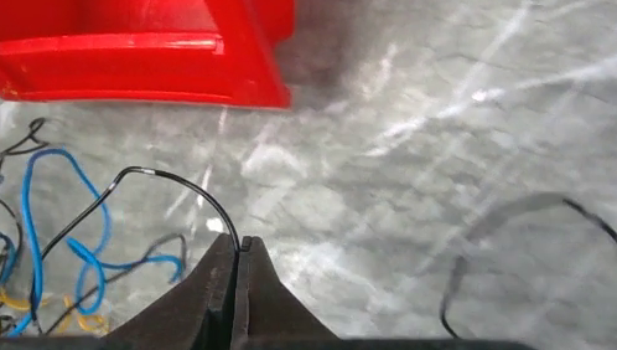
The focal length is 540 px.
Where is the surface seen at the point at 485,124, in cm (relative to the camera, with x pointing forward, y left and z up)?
(17.1, -5.4, 1.5)

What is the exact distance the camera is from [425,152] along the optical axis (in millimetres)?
178

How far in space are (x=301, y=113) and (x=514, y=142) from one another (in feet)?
0.23

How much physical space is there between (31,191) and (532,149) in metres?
0.21

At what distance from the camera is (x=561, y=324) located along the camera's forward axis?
16.9cm

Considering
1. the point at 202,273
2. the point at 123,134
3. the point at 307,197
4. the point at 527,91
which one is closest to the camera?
the point at 202,273

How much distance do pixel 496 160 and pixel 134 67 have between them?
117 millimetres

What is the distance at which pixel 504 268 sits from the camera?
173 millimetres

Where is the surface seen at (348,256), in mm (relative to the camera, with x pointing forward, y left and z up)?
(190, -14, -28)

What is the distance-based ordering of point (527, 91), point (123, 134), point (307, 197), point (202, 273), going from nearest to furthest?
point (202, 273), point (527, 91), point (307, 197), point (123, 134)

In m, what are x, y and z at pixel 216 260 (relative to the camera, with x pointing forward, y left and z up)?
(0.119, 0.021, -0.019)

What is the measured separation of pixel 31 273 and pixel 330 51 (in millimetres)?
175

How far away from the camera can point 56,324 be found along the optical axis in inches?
9.50

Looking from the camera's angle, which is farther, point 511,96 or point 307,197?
point 307,197

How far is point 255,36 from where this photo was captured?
13.9 cm

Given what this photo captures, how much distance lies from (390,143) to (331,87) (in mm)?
28

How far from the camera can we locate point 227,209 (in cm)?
20.5

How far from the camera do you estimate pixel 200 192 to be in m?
0.21

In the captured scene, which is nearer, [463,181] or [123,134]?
[463,181]

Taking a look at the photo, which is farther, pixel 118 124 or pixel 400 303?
pixel 118 124

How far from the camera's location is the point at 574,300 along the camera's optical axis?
167 millimetres

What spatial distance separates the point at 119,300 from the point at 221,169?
0.258 feet

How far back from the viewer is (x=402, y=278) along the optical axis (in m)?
0.18
